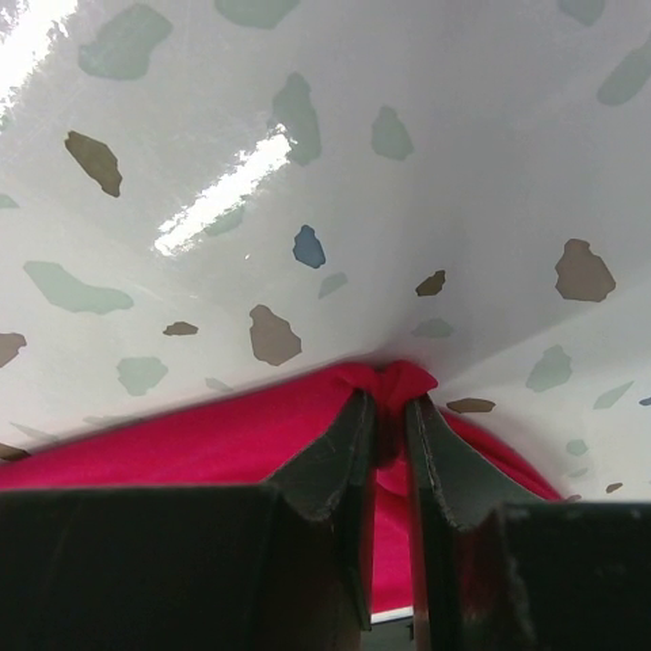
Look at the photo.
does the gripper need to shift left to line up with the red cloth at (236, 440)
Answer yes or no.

yes

